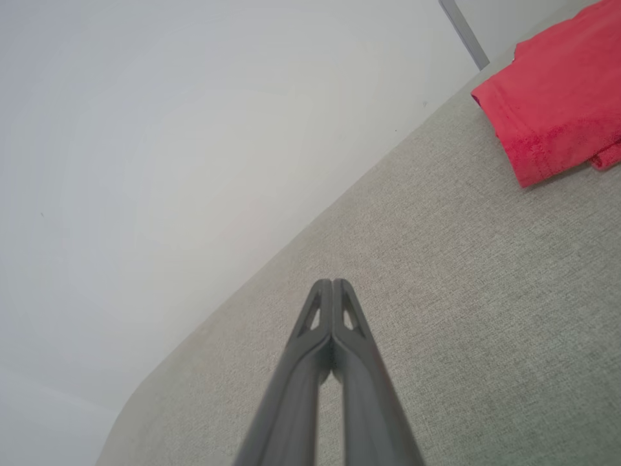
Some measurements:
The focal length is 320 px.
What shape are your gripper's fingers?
They are long and slim, narrowing towards rounded tips.

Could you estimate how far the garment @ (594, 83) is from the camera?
~17.8 centimeters

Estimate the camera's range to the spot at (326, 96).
~53.7 centimeters

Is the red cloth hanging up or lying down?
It is lying down on the grey surface.

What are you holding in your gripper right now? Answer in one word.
Nothing

